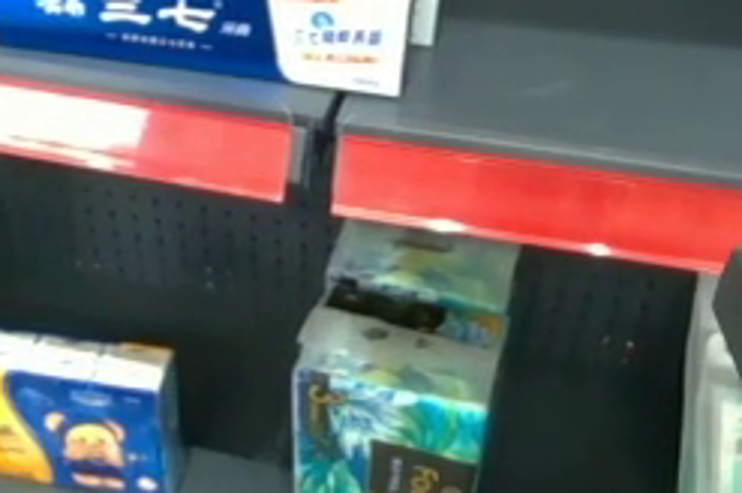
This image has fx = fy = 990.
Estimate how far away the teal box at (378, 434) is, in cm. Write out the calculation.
True span ≈ 13.1 cm
Edges: (294, 415), (482, 459)
Span in pixels = √((482 - 294)² + (459 - 415)²) = 193 px
Distance from the camera = focal length · true span / span in pixels = 990 · 13.1 / 193 = 67.2 cm
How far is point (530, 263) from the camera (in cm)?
91.0
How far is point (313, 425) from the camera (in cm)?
69.5
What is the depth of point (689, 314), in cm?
89.3
